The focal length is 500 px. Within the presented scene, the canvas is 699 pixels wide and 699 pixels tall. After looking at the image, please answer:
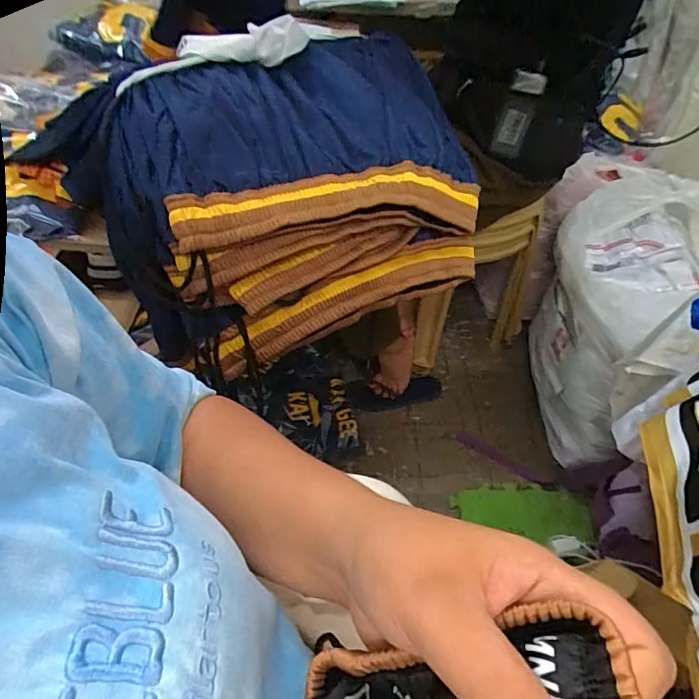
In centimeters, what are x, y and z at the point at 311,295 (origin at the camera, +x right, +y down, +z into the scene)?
(-3.7, -5.3, 49.0)

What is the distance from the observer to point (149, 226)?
1.426ft

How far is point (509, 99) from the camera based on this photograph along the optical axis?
73.8 cm

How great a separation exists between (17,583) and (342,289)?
39.3 centimetres

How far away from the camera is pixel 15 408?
0.544 feet

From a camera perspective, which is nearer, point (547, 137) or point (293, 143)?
point (293, 143)

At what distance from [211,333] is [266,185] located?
0.482 feet

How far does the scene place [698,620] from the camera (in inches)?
14.75

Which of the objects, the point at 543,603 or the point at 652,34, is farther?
the point at 652,34

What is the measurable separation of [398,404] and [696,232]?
728mm

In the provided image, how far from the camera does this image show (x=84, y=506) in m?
0.168

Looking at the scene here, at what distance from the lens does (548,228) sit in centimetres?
118.8

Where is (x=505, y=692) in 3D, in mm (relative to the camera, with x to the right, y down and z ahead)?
(44, 97, 141)

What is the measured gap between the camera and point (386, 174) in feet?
1.520

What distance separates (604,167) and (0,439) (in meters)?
1.290

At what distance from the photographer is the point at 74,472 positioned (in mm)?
172

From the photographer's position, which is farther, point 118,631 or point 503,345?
point 503,345

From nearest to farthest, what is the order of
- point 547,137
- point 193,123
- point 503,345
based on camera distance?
1. point 193,123
2. point 547,137
3. point 503,345

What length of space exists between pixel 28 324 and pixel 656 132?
4.689 ft

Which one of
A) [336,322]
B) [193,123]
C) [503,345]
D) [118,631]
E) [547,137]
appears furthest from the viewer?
[503,345]

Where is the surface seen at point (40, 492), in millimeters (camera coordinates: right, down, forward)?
(-100, 46, 163)

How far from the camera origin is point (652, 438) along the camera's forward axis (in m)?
0.458

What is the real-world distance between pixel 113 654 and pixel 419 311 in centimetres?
98.0
